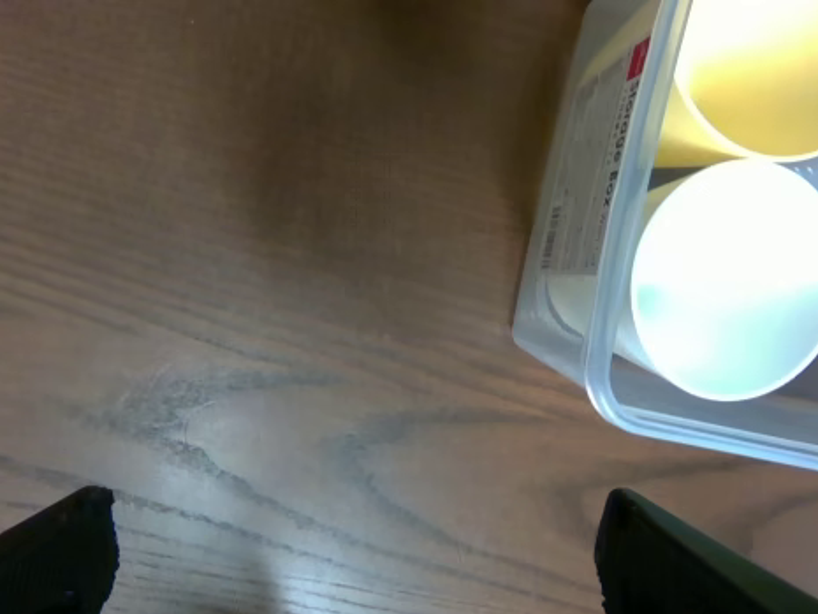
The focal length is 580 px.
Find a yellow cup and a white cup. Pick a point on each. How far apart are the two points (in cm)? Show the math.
Yellow cup: at (788, 62), depth ≈ 19.8 cm
White cup: at (729, 315), depth ≈ 19.2 cm
Offset across the image ≈ 9.2 cm
Depth offset = 19.8 − 19.2 = 0.6 cm
Straight-line distance = √(offset across the image² + depth offset²) = √(9.2² + 0.6²) = 9.2 cm
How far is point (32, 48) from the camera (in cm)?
23.5
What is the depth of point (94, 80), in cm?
23.8
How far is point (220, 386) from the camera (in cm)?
25.8
